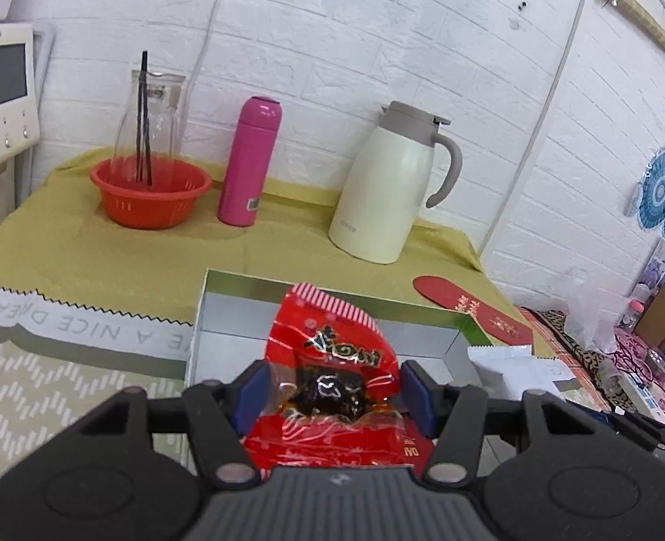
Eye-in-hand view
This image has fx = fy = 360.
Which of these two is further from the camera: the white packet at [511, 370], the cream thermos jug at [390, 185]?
The cream thermos jug is further.
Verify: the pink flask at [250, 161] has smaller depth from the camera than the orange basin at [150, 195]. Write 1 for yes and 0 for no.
0
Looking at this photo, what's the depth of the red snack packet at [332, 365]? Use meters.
I'd say 0.15m.
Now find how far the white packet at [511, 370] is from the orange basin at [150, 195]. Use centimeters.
Around 43cm, point to point.
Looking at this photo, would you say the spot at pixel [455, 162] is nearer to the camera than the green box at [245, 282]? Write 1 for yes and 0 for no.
0
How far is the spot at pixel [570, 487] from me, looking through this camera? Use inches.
Roughly 2in from the viewpoint.
